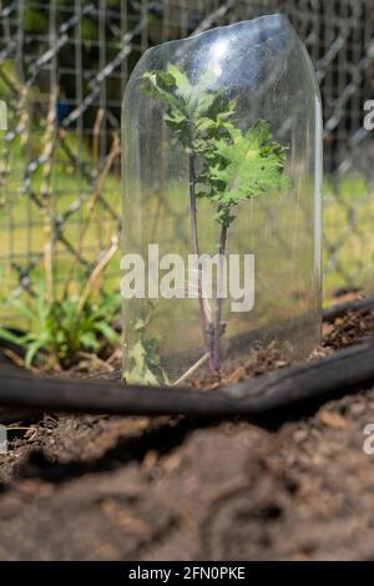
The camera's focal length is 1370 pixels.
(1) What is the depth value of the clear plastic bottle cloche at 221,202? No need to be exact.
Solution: Somewhere near 72 cm.
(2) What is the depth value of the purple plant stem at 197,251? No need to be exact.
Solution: Somewhere near 74 cm.
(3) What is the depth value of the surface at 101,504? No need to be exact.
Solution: Somewhere near 53 cm.
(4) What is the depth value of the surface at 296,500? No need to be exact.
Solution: Somewhere near 54 cm.
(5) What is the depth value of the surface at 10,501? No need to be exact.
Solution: Somewhere near 53 cm.
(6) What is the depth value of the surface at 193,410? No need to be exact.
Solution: Somewhere near 55 cm.
